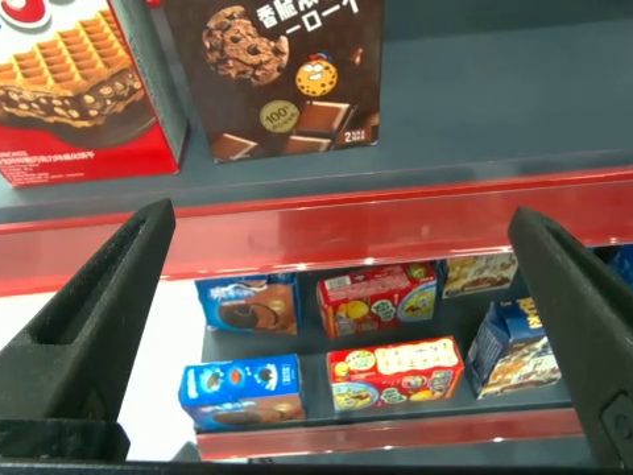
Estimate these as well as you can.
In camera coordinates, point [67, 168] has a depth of 21.5 cm.
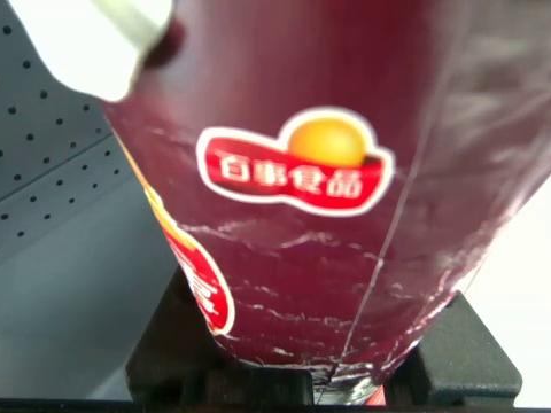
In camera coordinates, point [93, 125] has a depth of 32.0 cm.
